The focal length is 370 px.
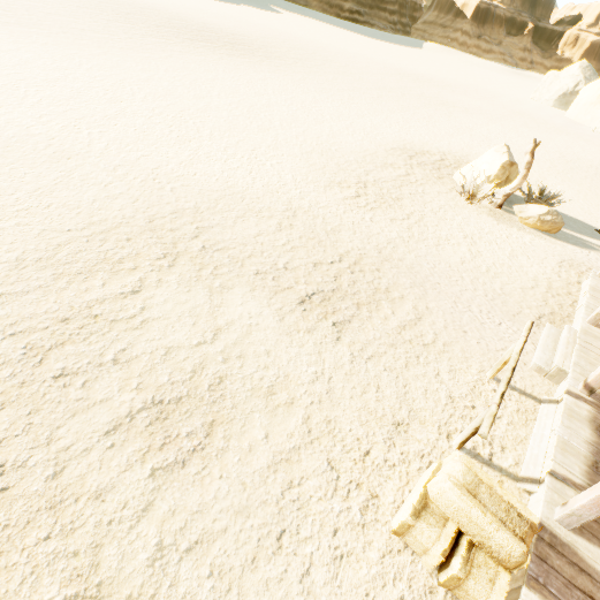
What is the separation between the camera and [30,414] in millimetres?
4214

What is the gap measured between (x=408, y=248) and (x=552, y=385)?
428 cm

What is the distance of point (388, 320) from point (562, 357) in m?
3.14

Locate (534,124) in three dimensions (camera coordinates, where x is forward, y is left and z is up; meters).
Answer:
(29.77, -18.62, 13.90)

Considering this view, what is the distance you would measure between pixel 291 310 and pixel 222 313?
4.07ft

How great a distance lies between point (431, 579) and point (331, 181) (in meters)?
10.1

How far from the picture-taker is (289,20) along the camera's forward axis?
5622 centimetres

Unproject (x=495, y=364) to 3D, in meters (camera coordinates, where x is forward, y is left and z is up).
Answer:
(6.32, -3.30, -1.09)

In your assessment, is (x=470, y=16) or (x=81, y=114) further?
(x=470, y=16)

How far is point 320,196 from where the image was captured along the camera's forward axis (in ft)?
34.7

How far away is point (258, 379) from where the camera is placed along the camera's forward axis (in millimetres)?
5331

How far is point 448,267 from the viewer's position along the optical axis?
910 cm

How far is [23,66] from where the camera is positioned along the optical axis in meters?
13.3

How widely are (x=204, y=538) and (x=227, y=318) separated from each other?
10.5 ft

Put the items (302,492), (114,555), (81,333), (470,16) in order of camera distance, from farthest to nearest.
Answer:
(470,16), (81,333), (302,492), (114,555)

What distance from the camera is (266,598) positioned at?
3.48 m

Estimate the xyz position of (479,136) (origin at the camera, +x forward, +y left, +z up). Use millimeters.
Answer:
(21718, -10424, 9515)

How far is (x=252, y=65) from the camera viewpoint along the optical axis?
23.0 metres

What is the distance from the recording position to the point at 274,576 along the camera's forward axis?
3626 mm

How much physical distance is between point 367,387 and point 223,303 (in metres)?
2.77

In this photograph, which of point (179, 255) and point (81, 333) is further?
point (179, 255)

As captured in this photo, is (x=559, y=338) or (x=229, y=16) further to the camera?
(x=229, y=16)

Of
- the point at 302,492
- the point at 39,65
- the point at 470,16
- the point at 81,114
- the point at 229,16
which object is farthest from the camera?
the point at 470,16
